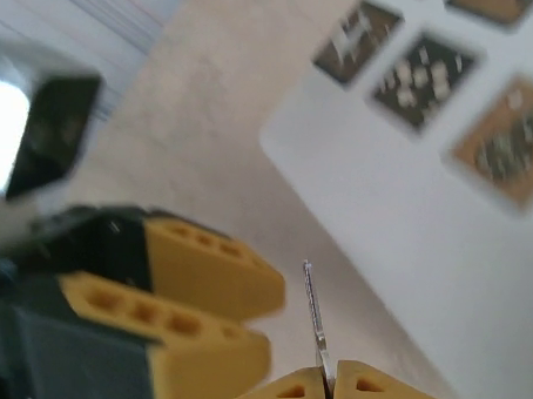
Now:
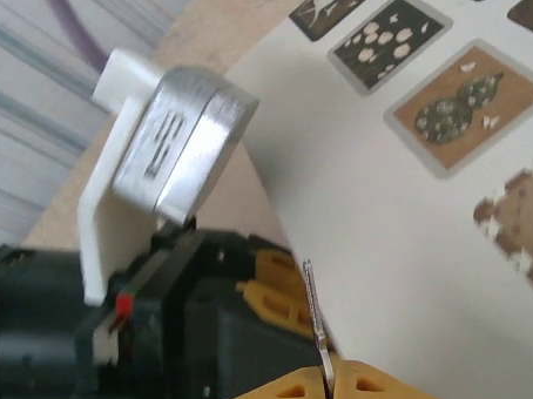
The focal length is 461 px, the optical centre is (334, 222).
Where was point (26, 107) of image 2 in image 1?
hidden
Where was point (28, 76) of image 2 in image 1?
hidden
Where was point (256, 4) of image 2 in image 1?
[243, 5]
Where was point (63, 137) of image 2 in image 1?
hidden
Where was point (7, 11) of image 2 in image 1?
out of view
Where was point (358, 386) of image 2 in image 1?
on the gripper
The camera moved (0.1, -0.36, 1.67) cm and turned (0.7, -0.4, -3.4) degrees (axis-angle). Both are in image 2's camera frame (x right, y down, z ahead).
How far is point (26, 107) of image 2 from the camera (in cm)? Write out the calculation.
Same point in image 1: hidden, so can't triangulate
Depth: about 59.8 cm
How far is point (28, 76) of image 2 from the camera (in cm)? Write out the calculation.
Same point in image 1: hidden, so can't triangulate
Depth: about 58.7 cm
